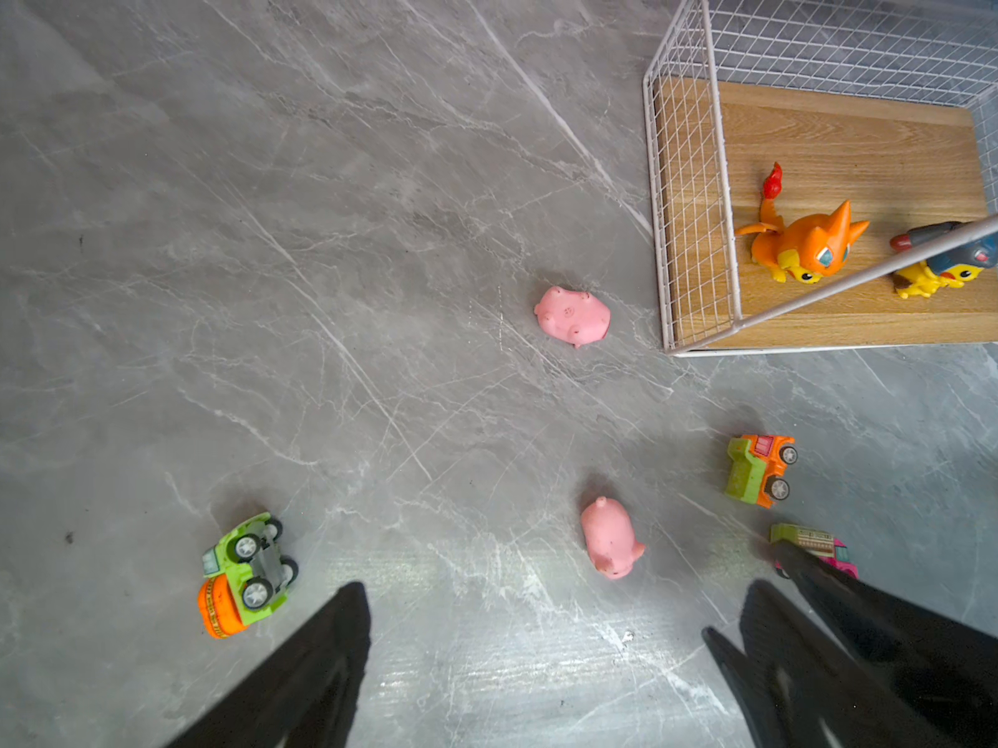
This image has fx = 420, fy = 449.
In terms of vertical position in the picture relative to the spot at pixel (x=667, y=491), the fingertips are further down.
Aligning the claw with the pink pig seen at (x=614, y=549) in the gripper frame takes 3.5cm right and 11.4cm down.
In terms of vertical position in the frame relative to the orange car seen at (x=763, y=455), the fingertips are further down.
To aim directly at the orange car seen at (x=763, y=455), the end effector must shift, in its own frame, down.
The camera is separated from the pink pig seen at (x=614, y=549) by 24.9cm.
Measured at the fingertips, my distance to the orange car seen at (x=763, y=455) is 22.5cm.
